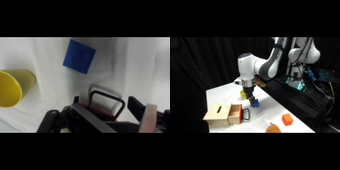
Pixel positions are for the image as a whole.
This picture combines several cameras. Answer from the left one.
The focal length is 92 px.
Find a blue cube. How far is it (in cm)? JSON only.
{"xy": [79, 56], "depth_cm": 19.7}
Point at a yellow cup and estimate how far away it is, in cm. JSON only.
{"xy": [15, 87], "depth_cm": 25.2}
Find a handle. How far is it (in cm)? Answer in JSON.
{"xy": [106, 103], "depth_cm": 28.6}
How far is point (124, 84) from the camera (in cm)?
26.9
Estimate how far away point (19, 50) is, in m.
0.234
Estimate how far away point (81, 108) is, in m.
0.104
